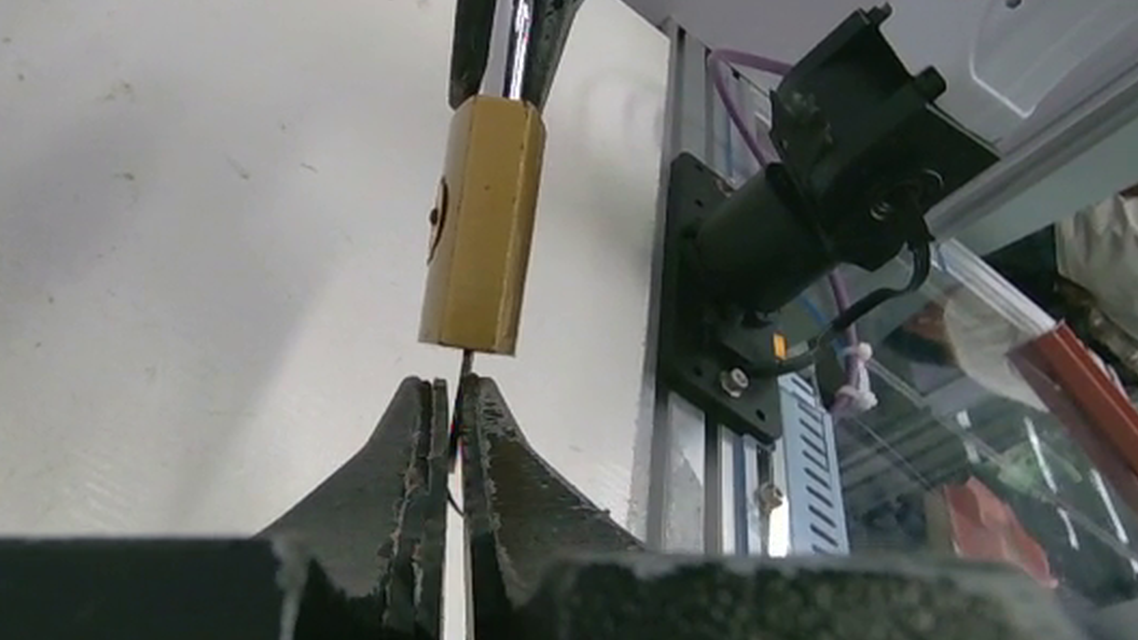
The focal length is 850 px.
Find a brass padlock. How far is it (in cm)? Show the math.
Location: (486, 201)
Opposite edges: (465, 347), (499, 98)
Span in pixels = √((499 − 465)² + (347 − 98)²) = 251 px
True span ≈ 3.9 cm
Depth = focal length × true span ÷ span in pixels = 850 × 3.9 ÷ 251 = 13.2 cm
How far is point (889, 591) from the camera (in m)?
0.03
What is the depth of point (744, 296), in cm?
42.6
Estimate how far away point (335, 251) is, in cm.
30.9
